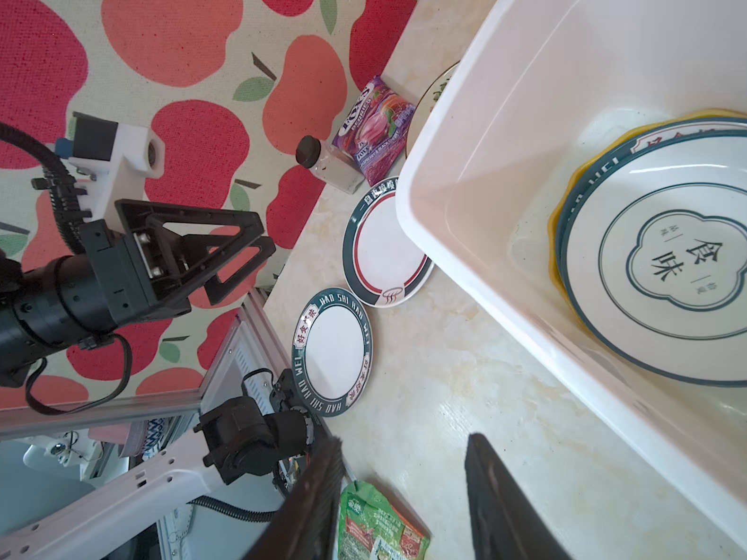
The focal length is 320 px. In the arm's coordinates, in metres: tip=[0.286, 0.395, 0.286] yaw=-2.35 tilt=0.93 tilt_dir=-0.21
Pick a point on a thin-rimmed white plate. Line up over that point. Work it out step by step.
Thin-rimmed white plate: at (705, 265)
Where the gripper would land: (563, 400)
Gap right in the image ≈ 0.115 m
Gap up in the image ≈ 0.097 m
Image right, in the arm's axes = (cos(yaw), sin(yaw)) = (cos(-2.35), sin(-2.35)) = (-0.703, -0.711)
Image up, in the arm's axes = (-sin(yaw), cos(yaw)) = (0.711, -0.703)
Move = gap right × image right + gap up × image up = 0.115 × (-0.703, -0.711) + 0.097 × (0.711, -0.703) = (-0.012, -0.150) m
New position = tip + move = (0.286, 0.395) + (-0.012, -0.150) = (0.274, 0.245) m
Distance to move = √((-0.012)² + (-0.150)²) = 0.150 m
Already lined up (within 0.02 m)? 0.150 ≥ 0.02, so no
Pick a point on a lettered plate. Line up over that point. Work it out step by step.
Lettered plate: at (386, 266)
Where the gripper would land: (563, 400)
Gap right in the image ≈ -0.215 m
Gap up in the image ≈ 0.160 m
Image right, in the arm's axes = (cos(yaw), sin(yaw)) = (cos(-2.35), sin(-2.35)) = (-0.703, -0.711)
Image up, in the arm's axes = (-sin(yaw), cos(yaw)) = (0.711, -0.703)
Move = gap right × image right + gap up × image up = -0.215 × (-0.703, -0.711) + 0.160 × (0.711, -0.703) = (0.265, 0.040) m
New position = tip + move = (0.286, 0.395) + (0.265, 0.040) = (0.551, 0.435) m
Distance to move = √(0.265² + 0.040²) = 0.268 m
Already lined up (within 0.02 m)? 0.268 ≥ 0.02, so no
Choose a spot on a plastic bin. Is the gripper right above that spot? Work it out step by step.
Plastic bin: at (572, 72)
Where the gripper would land: (563, 400)
Gap right in the image ≈ 0.053 m
Gap up in the image ≈ 0.251 m
Image right, in the arm's axes = (cos(yaw), sin(yaw)) = (cos(-2.35), sin(-2.35)) = (-0.703, -0.711)
Image up, in the arm's axes = (-sin(yaw), cos(yaw)) = (0.711, -0.703)
Move = gap right × image right + gap up × image up = 0.053 × (-0.703, -0.711) + 0.251 × (0.711, -0.703) = (0.141, -0.214) m
New position = tip + move = (0.286, 0.395) + (0.141, -0.214) = (0.427, 0.181) m
Distance to move = √(0.141² + (-0.214)²) = 0.256 m
Lined up (within 0.02 m)? 0.256 ≥ 0.02, so no
